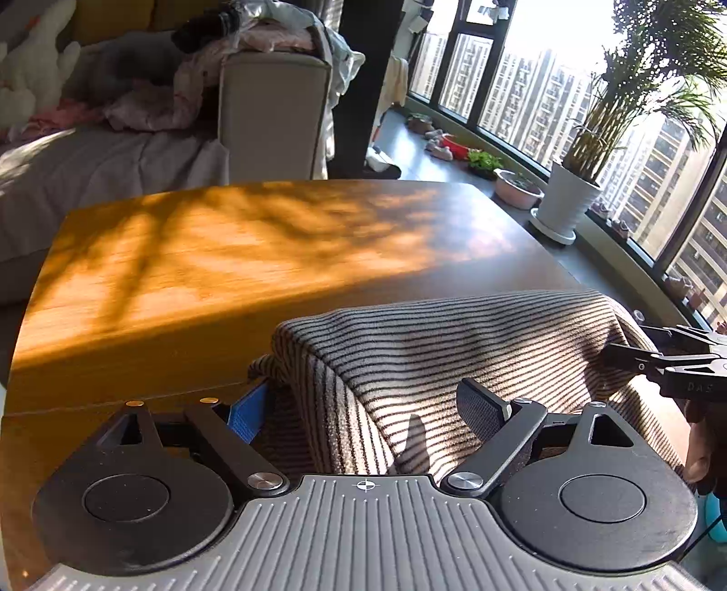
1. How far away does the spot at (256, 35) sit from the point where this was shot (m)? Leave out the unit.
0.545
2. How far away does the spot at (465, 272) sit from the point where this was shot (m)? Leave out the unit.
0.332
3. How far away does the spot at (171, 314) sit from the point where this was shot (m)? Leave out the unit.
0.219
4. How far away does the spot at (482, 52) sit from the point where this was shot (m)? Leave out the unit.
2.281
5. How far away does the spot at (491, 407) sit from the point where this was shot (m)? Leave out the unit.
0.110
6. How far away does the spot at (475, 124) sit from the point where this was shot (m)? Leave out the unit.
2.587
